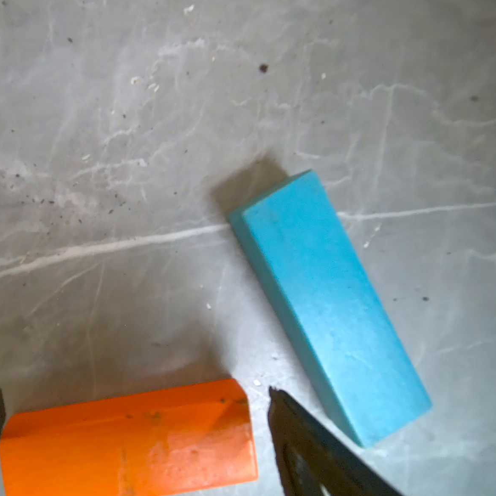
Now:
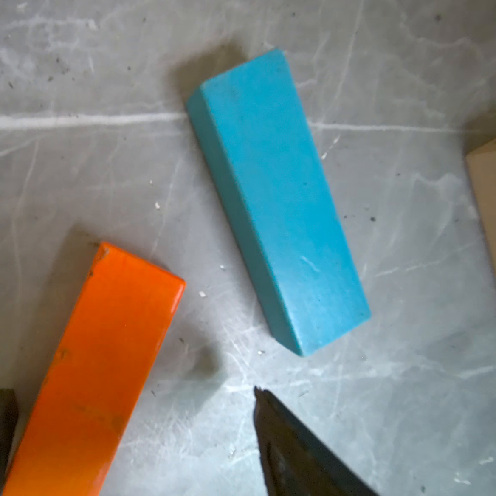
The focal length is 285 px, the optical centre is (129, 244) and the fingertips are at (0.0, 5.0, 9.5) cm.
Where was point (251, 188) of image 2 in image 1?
[296, 295]
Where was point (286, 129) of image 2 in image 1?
[325, 241]
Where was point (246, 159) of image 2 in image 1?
[289, 271]
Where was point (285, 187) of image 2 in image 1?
[329, 290]
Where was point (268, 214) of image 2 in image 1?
[313, 317]
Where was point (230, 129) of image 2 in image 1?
[272, 247]
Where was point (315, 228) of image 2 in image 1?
[362, 325]
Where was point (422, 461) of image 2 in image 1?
out of view
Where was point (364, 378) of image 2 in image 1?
[435, 458]
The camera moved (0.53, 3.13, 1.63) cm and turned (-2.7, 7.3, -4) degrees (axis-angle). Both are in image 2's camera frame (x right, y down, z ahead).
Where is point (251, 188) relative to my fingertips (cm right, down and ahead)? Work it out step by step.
Same point in image 1: (296, 295)
Lens distortion: small
Without the rotation = (296, 295) rotated by (2.7, -7.3, 4) degrees = (246, 288)
Parallax in y = 288 - 188 = 100 px
Pixels from centre = 288 - 244 = 44 px
Depth = (focal length × move down - pixels from centre × move ahead) / parallax = (285 × 3.13 - 44 × 1.63) / 100 = (892.05 - 71.72) / 100 = 820.33 / 100 = 8.2 cm
Right of the camera = (x - centre x) × depth / focal length = (251 - 129) × 8.2 / 285 = 3.5 cm
Down from the camera = (y - centre y) × depth / focal length = (188 - 244) × 8.2 / 285 = -1.6 cm
Offset = (right, down, depth) - fingertips = (3.5, -1.6, 8.2) - (0.0, 5.0, 9.5) = (3.5, -6.6, -1.3) cm
Between the fingers? no
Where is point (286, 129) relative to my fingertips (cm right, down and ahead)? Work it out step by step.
Same point in image 1: (325, 241)
Lens distortion: small
Without the rotation = (325, 241) rotated by (2.7, -7.3, 4) degrees = (276, 240)
Parallax in y = 240 - 129 = 111 px
Pixels from centre = 240 - 244 = -4 px
Depth = (focal length × move down - pixels from centre × move ahead) / parallax = (285 × 3.13 - (-4) × 1.63) / 111 = (892.05 - (-6.52)) / 111 = 898.57 / 111 = 8.1 cm
Right of the camera ≈ 4.4 cm
Down from the camera ≈ -3.0 cm
Offset = (right, down, depth) - fingertips = (4.4, -3.0, 8.1) - (0.0, 5.0, 9.5) = (4.4, -8.0, -1.4) cm
Between the fingers? no
